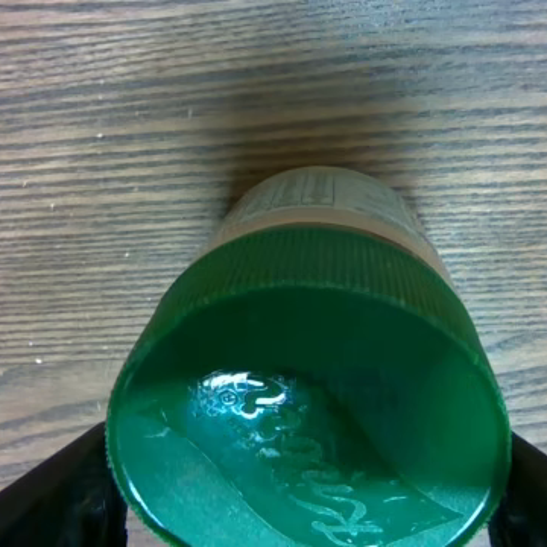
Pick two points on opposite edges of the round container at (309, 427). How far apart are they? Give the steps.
Physical size ≈ 5.0 cm
Edges: (129, 357), (483, 357)
Size in pixels = 483 − 129 = 354 px
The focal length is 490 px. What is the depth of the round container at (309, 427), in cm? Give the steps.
Distance from the camera = focal length × physical size ÷ size in pixels = 490 × 5.0 ÷ 354 = 6.9 cm
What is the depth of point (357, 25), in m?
0.130
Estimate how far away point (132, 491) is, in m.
0.078
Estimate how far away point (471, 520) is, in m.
0.076
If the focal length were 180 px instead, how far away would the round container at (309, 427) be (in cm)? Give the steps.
Distance from the camera = focal length × physical size ÷ size in pixels = 180 × 5.0 ÷ 354 = 2.5 cm
